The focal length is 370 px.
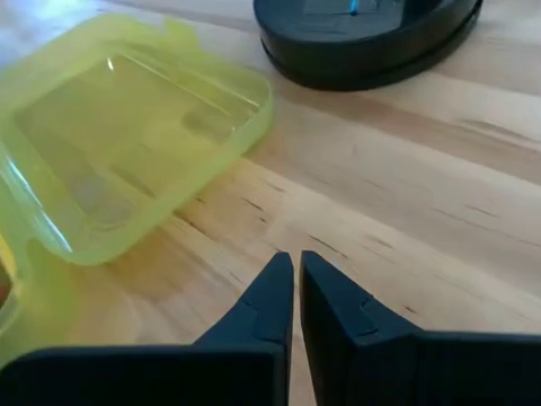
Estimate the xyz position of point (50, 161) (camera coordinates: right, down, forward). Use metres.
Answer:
(-0.157, -0.029, 0.253)

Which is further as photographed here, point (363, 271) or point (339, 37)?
point (339, 37)

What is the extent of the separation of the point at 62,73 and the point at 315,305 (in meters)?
0.320

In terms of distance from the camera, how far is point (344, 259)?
157mm

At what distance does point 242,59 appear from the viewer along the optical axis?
0.816 ft

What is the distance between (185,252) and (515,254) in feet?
0.465

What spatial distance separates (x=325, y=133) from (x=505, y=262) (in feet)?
0.330

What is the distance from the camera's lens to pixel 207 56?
0.855 feet

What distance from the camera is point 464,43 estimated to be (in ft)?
0.651

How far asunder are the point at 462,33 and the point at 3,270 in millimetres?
285

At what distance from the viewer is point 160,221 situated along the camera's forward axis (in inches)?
7.74

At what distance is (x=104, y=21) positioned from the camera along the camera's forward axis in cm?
31.8

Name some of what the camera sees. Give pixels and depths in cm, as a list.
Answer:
- lid (116, 124): 25.3 cm

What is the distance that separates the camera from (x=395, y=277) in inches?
5.81

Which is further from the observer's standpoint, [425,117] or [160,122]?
[160,122]

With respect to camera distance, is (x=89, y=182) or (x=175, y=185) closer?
(x=175, y=185)

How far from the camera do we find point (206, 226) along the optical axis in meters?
0.186

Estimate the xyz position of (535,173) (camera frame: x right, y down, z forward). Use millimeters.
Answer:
(109, -12, 153)
